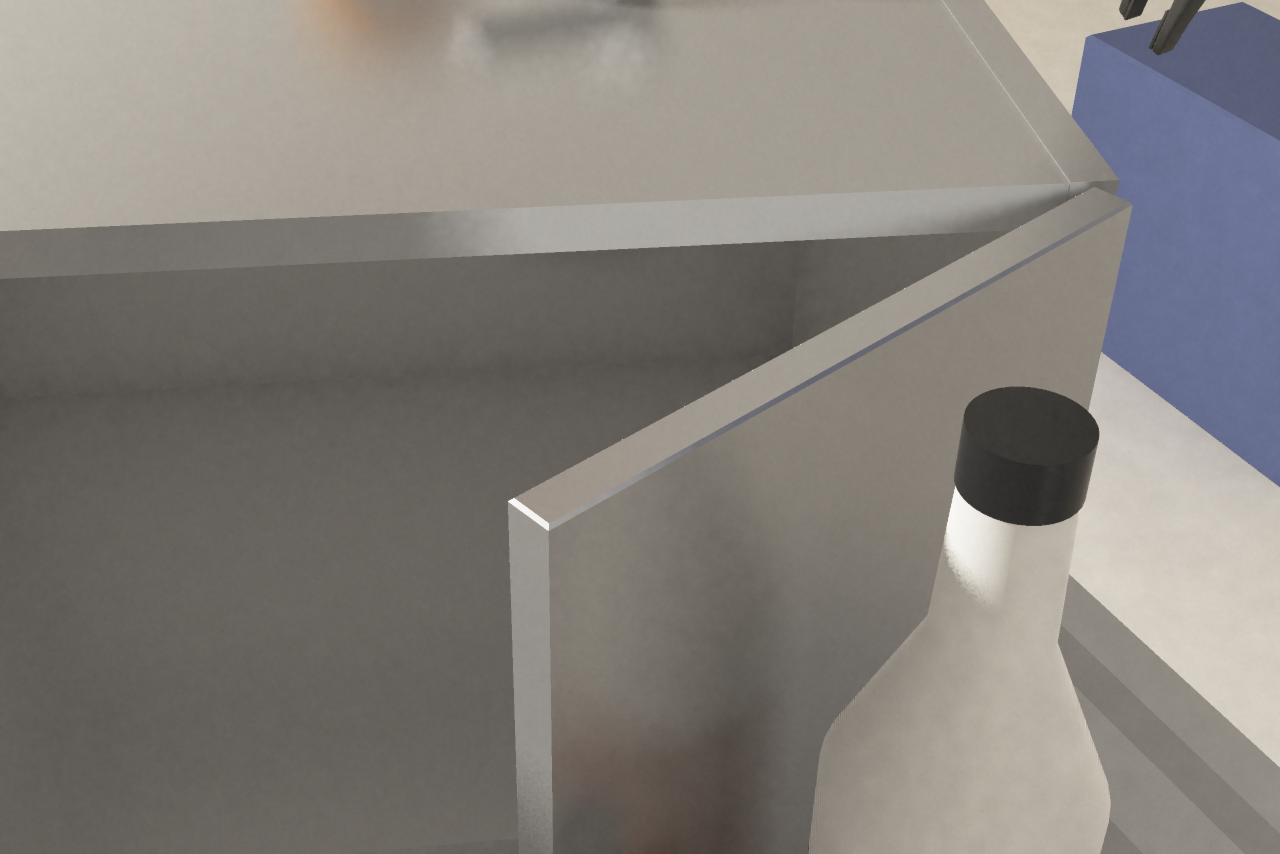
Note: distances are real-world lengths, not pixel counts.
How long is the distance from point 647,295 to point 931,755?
49.8cm

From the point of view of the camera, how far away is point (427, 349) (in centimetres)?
88.9

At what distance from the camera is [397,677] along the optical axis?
2.350 ft

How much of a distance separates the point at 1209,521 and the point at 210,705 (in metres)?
1.433

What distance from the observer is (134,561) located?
77.2 cm

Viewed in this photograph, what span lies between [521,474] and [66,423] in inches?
9.15

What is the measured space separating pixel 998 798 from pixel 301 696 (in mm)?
370

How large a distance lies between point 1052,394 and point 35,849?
1.434 feet

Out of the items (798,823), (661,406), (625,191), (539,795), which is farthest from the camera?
(661,406)

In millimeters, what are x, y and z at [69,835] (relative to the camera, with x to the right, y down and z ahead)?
(-215, 154, 645)

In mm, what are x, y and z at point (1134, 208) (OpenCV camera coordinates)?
(586, -259, 2028)

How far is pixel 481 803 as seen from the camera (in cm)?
66.2

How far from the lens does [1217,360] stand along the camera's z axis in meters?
1.970

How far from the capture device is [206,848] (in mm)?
641

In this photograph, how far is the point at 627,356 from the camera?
908 millimetres

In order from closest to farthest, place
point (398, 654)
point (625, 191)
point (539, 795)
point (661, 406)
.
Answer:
point (539, 795), point (625, 191), point (398, 654), point (661, 406)

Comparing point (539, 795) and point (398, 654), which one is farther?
point (398, 654)

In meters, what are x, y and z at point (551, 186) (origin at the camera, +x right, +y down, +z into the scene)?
(-0.026, -0.070, 0.501)

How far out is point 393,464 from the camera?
0.834 m

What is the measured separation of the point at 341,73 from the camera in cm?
56.0

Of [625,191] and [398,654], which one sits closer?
[625,191]

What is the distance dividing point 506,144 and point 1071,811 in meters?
0.254

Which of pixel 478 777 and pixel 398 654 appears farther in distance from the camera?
pixel 398 654
